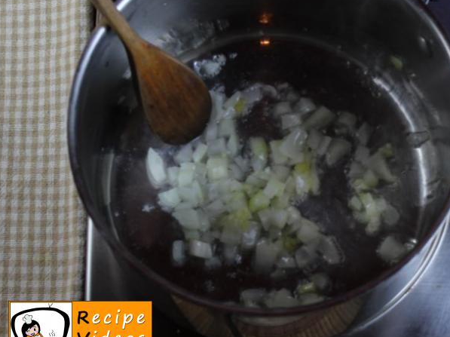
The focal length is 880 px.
[request] Would you mind estimating how wide the diced onion piece at pixel 156,168 is?
[reply] 1.0 cm.
[request] How long is the diced onion piece at pixel 156,168 from one end to the other?
[reply] 2.1 cm.
[request] Say the depth of the diced onion piece at pixel 156,168.
[reply] 47.1 cm.
